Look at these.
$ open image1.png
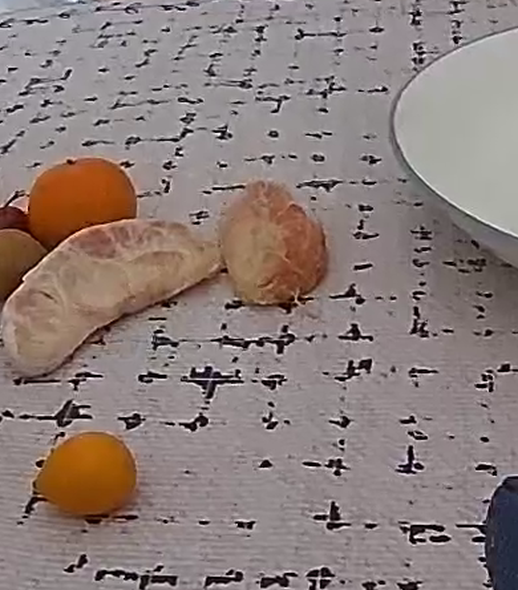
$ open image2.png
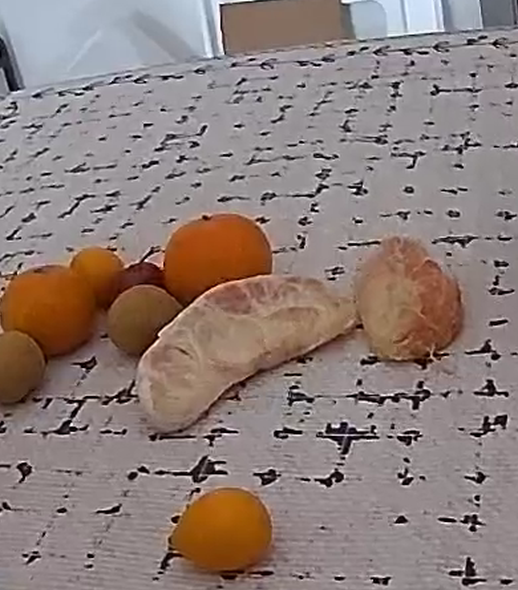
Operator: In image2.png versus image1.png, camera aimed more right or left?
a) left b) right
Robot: a
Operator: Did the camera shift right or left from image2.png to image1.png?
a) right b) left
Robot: a
